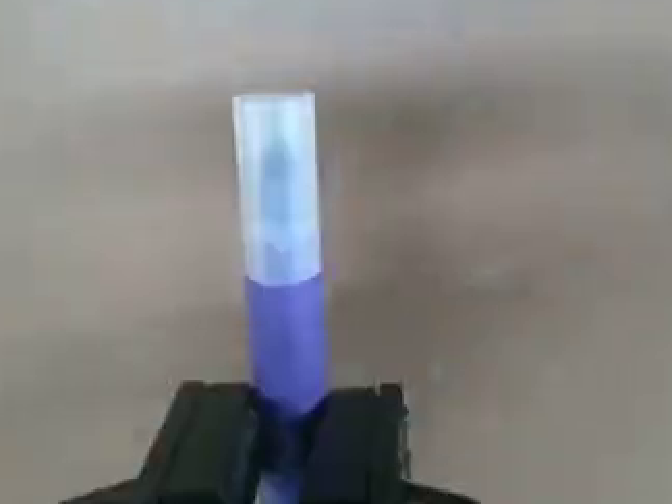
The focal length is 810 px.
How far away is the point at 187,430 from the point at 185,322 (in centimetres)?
15.3

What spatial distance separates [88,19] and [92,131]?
0.118 ft

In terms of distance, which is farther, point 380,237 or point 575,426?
point 575,426

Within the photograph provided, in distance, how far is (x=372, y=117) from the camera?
258 mm

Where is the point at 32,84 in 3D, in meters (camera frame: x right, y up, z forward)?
(-0.098, 0.054, 0.254)

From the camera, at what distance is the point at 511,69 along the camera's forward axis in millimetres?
253

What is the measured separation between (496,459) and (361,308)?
7.6 centimetres

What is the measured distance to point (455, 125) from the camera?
259 millimetres

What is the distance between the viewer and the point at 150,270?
0.273 metres

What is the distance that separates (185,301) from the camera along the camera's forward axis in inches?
10.88

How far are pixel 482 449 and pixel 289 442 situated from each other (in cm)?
16.6

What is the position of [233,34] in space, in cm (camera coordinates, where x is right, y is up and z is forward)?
(-3.3, 6.9, 25.0)

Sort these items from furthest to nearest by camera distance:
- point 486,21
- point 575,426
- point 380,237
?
1. point 575,426
2. point 380,237
3. point 486,21

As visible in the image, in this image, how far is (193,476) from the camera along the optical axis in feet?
0.381

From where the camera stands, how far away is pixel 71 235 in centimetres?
26.9

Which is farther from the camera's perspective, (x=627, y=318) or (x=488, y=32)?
(x=627, y=318)

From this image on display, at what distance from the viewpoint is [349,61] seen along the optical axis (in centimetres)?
25.2

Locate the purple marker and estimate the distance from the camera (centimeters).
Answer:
(283, 312), 14.2 centimeters
